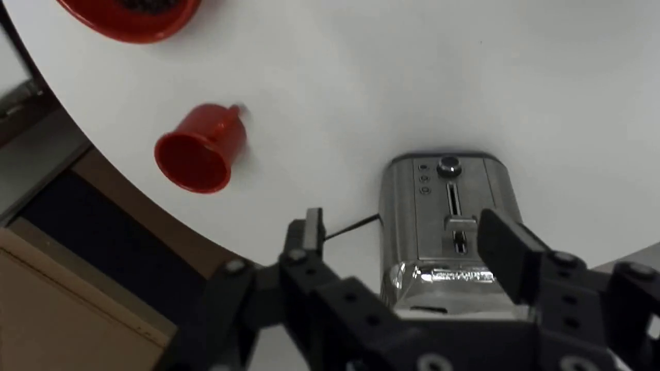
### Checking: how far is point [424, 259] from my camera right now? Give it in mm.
around 371 millimeters

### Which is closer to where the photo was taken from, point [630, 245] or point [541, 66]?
point [541, 66]

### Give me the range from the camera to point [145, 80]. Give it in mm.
around 470 millimeters

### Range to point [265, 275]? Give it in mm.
around 119 millimeters

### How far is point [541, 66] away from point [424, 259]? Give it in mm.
around 232 millimeters

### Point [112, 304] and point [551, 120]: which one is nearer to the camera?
point [551, 120]

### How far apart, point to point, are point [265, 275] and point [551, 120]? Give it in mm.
around 418 millimeters

